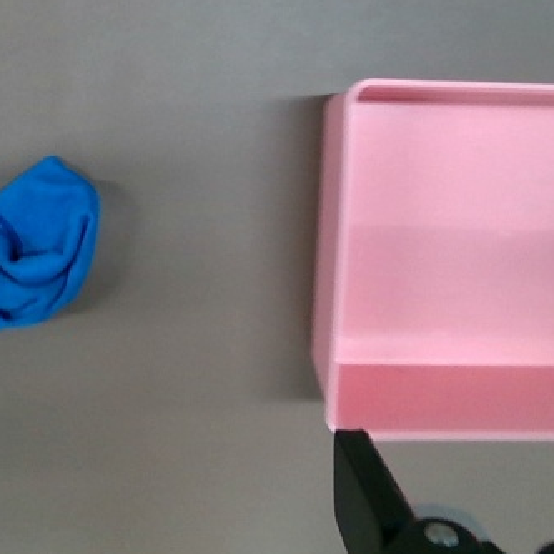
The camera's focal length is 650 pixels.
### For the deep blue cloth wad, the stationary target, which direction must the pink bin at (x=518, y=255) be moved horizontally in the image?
Left.

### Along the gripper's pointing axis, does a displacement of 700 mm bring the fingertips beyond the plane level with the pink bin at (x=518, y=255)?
Yes.

